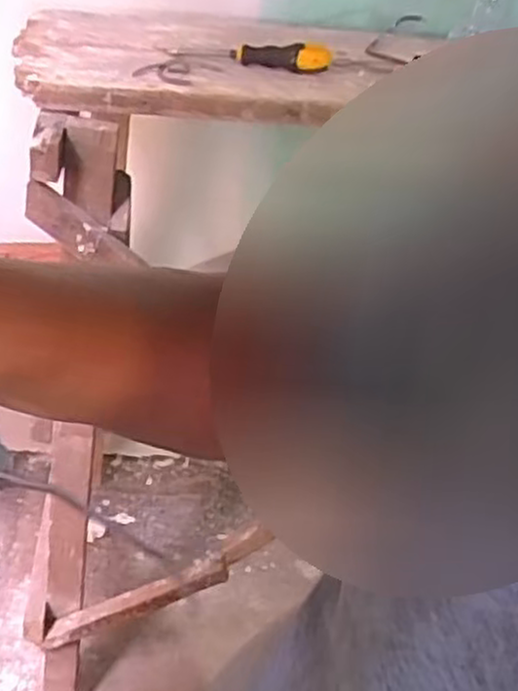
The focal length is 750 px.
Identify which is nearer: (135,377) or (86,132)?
(135,377)

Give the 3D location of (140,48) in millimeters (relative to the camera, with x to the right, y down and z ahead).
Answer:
(-142, -356, 897)

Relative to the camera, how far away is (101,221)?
841mm

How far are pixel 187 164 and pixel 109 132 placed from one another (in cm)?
42.5

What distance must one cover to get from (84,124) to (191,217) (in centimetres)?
55.6

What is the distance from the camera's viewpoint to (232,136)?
45.73 inches

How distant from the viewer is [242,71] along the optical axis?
864mm

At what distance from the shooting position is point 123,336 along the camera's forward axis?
294mm

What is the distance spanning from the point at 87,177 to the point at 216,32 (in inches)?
11.52

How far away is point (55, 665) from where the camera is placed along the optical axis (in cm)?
132.2

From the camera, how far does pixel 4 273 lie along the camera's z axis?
10.27 inches

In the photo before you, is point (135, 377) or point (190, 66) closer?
point (135, 377)

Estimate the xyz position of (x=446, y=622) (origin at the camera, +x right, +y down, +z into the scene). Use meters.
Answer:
(0.063, 0.093, 0.255)

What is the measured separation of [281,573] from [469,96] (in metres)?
1.124

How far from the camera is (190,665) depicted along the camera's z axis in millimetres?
1454

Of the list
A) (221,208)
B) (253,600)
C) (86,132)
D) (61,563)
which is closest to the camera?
(86,132)

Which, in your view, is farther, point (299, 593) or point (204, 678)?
point (299, 593)

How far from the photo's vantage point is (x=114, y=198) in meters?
0.840

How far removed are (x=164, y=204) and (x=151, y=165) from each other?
0.352 ft

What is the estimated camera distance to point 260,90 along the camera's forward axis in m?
0.833

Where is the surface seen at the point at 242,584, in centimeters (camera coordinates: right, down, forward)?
(-3.6, 51.6, 162.6)

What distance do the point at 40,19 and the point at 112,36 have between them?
0.350 ft

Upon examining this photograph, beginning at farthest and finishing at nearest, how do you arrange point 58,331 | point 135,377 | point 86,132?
point 86,132, point 135,377, point 58,331
